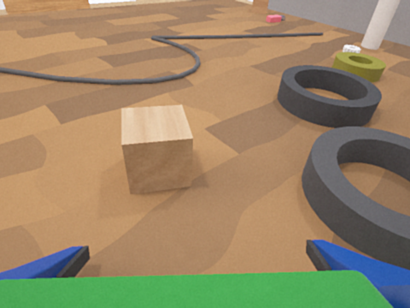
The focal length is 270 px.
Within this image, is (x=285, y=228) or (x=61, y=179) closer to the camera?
(x=285, y=228)

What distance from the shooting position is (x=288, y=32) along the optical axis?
530 mm

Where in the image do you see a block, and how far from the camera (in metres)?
(156,148), 0.158 metres

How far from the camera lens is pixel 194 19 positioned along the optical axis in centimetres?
55.8

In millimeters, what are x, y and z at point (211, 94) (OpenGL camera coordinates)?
(7, 65, -295)

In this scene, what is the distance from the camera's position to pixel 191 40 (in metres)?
0.442

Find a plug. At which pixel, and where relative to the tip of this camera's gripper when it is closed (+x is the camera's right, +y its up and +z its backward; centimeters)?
(275, 18), offset (15.8, 34.1, -45.0)

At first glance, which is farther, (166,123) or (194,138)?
(194,138)

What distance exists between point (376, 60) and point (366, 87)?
127 mm

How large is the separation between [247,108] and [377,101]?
125mm

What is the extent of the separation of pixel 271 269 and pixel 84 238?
0.337 ft

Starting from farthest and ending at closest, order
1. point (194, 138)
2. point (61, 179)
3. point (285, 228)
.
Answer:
point (194, 138) → point (61, 179) → point (285, 228)

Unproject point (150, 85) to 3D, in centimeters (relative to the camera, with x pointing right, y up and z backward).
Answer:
(-6.0, 7.6, -30.2)

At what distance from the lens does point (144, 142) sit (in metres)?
0.154

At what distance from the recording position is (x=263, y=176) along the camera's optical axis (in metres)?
0.197

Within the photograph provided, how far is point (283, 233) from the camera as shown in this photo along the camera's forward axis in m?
0.159

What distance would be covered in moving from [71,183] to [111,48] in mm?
272

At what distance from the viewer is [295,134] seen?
243mm

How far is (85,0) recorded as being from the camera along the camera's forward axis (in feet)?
7.834
